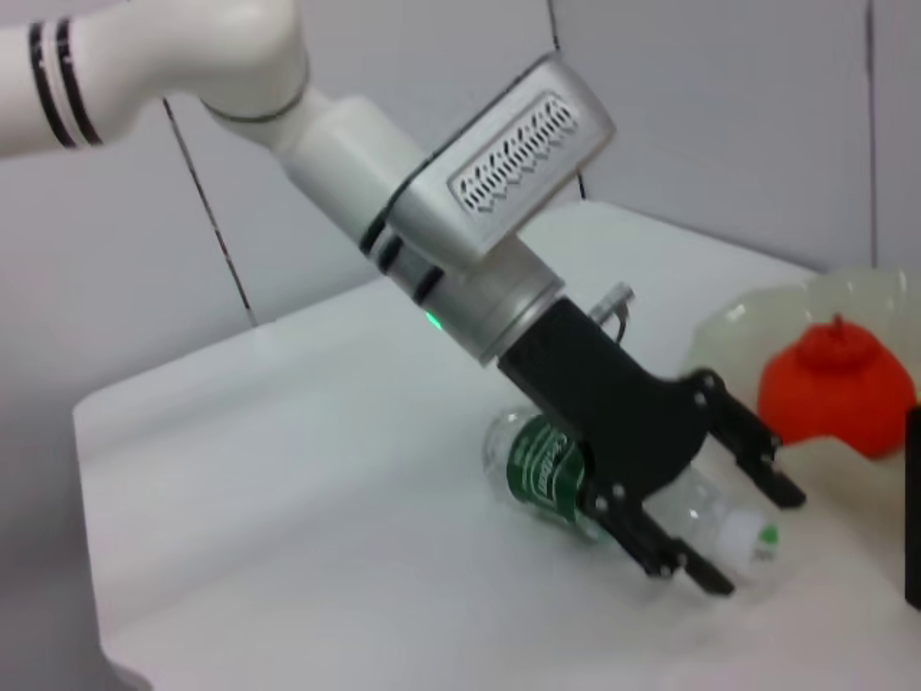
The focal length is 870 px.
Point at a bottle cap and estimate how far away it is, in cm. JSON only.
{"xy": [746, 540], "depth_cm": 42.0}
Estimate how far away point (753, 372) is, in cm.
58.0
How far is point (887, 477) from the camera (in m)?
0.491
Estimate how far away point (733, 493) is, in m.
0.513
